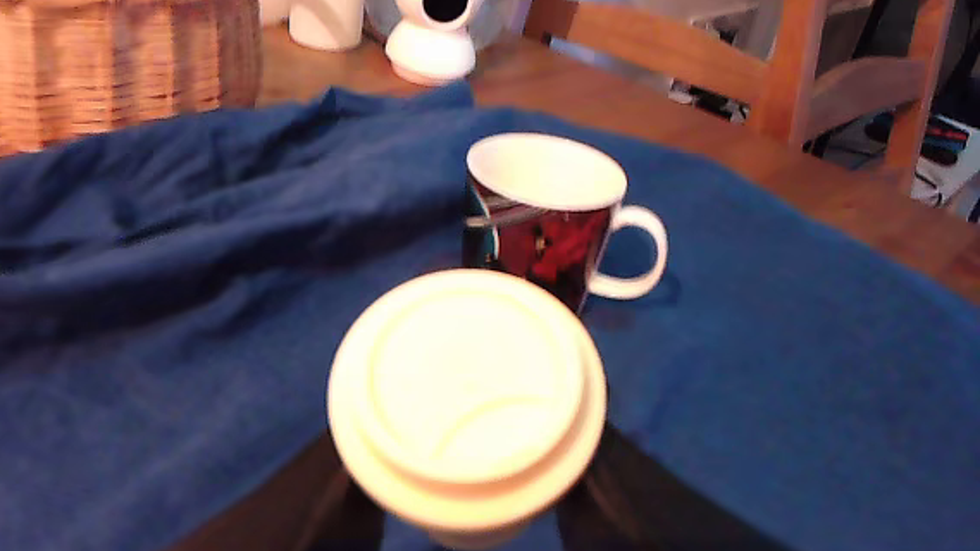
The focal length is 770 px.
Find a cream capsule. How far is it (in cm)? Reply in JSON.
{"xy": [465, 402], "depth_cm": 9.5}
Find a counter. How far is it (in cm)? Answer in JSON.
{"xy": [843, 193], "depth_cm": 60.8}
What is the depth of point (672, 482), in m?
0.093
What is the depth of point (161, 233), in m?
0.380
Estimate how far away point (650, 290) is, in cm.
43.6
